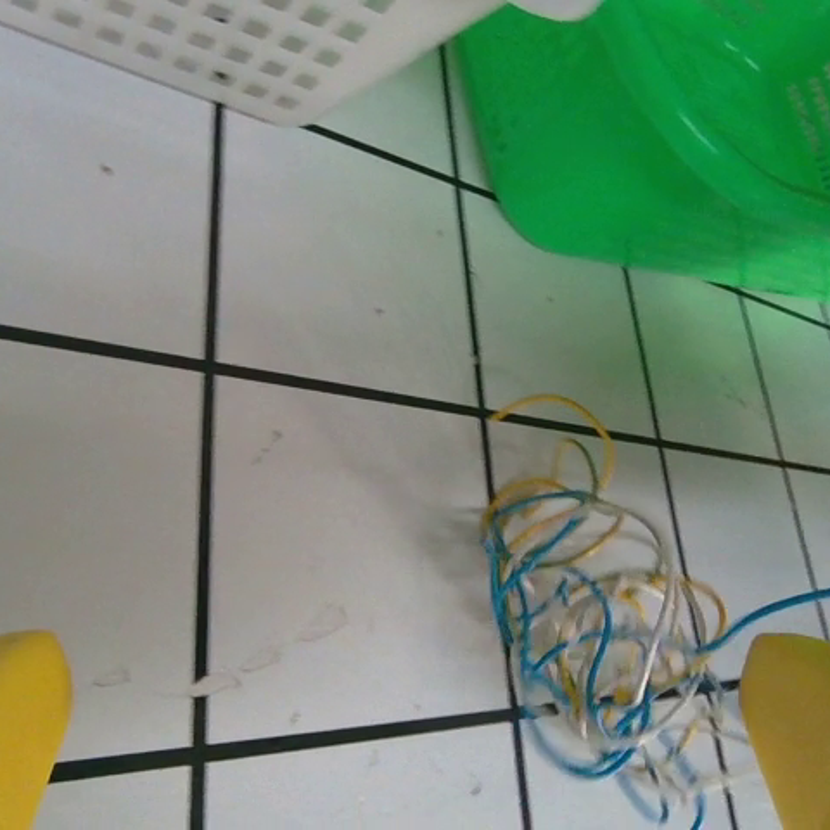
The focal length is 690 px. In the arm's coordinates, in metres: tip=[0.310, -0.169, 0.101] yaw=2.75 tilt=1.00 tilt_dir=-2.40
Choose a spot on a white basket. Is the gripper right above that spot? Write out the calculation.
White basket: pixel (279, 61)
Where the gripper would land: (188, 686)
Error right in the image ≈ -0.008 m (measured parallel to the ground, though from here the point appears right of the landing spot)
Error up in the image ≈ 0.162 m
Image right, in the arm's axes = (cos(yaw), sin(yaw)) = (cos(2.75), sin(2.75)) = (-0.924, 0.382)
Image up, in the arm's axes = (-sin(yaw), cos(yaw)) = (-0.382, -0.924)
Move = error right * image right + error up * image up = -0.008 * (-0.924, 0.382) + 0.162 * (-0.382, -0.924) = (-0.054, -0.153) m
Goal = tip + move = (0.310, -0.169) + (-0.054, -0.153) = (0.256, -0.322) m
Length of the move = sqrt((-0.054)^2 + (-0.153)^2) = 0.162 m
Lined up (within 0.02 m)? 0.162 >= 0.02, so no
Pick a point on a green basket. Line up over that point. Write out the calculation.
Green basket: pixel (609, 104)
Where the gripper would land: (188, 686)
Error right in the image ≈ 0.090 m
Error up in the image ≈ 0.172 m
Image right, in the arm's axes = (cos(yaw), sin(yaw)) = (cos(2.75), sin(2.75)) = (-0.924, 0.382)
Image up, in the arm's axes = (-sin(yaw), cos(yaw)) = (-0.382, -0.924)
Move = error right * image right + error up * image up = 0.090 * (-0.924, 0.382) + 0.172 * (-0.382, -0.924) = (-0.149, -0.125) m
Goal = tip + move = (0.310, -0.169) + (-0.149, -0.125) = (0.161, -0.294) m
Length of the move = sqrt((-0.149)^2 + (-0.125)^2) = 0.194 m
Lined up before moving (within 0.02 m)? 0.194 >= 0.02, so no
